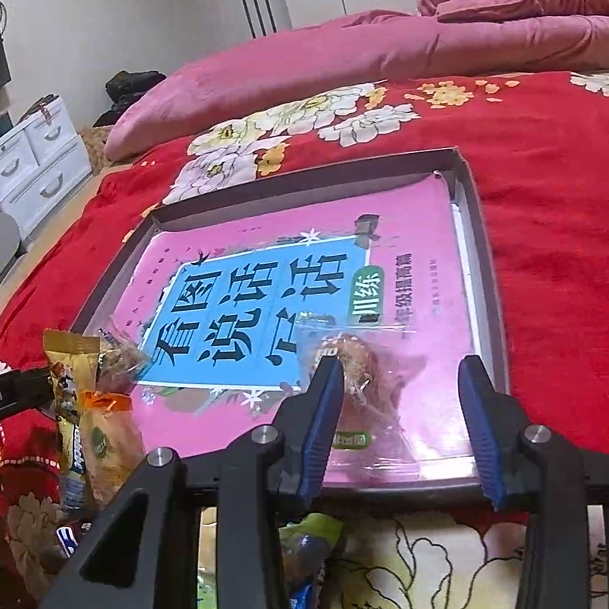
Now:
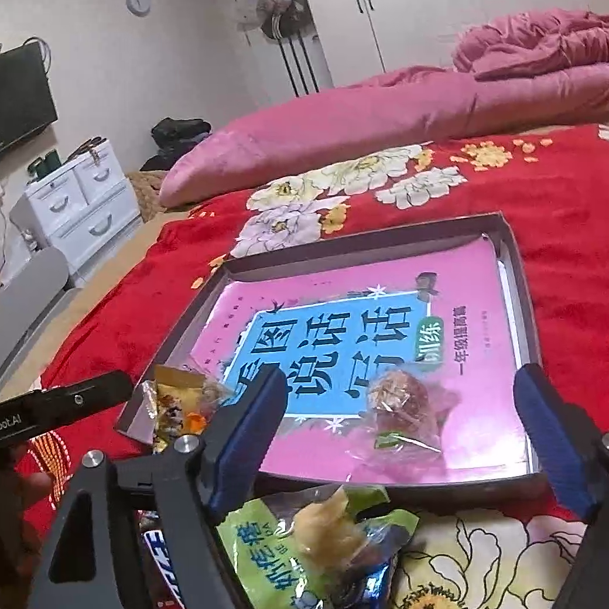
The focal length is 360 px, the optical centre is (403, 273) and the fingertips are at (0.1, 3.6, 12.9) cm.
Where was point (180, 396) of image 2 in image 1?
[72, 363]
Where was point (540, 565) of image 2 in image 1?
[502, 586]
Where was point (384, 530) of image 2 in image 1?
[297, 542]
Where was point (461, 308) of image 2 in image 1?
[406, 256]
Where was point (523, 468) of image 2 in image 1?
[472, 463]
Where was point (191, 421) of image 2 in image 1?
[83, 395]
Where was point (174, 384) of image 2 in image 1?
[67, 350]
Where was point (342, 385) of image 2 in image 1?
[263, 348]
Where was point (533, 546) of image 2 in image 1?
[493, 563]
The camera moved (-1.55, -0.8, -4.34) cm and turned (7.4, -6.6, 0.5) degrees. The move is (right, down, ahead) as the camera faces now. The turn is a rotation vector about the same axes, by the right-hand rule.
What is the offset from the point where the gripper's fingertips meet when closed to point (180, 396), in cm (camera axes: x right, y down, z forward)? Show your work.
Match in image 1: (72, 363)
Lens distortion: too large to triangulate
Depth by eye ~ 17.1 cm
Right of the camera ~ -12.9 cm
Down from the camera ~ 7.1 cm
Offset = (right, down, depth) - fingertips = (-12.9, 7.1, 17.1) - (0.1, 3.6, 12.9) = (-13.0, 3.5, 4.2) cm
Between the fingers? no
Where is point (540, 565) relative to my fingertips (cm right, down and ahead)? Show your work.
Match in image 1: (502, 586)
Lens distortion: noticeable, but triangulation still works here
Without the rotation = (502, 586) rotated by (-7.4, 6.6, -0.5) degrees = (570, 695)
Disparity in y = 695 - 565 = 130 px
Pixels from centre = 695 - 273 = 422 px
Depth = (focal length * move down - pixels from centre * move ahead) / disparity = (360 * (-0.8) - 422 * (-4.34)) / 130 = (-288 - (-1831.48)) / 130 = 1543.48 / 130 = 11.9 cm
Right of the camera ~ 6.6 cm
Down from the camera ~ 13.8 cm
Offset = (right, down, depth) - fingertips = (6.6, 13.8, 11.9) - (0.1, 3.6, 12.9) = (6.5, 10.2, -1.0) cm
Between the fingers? no
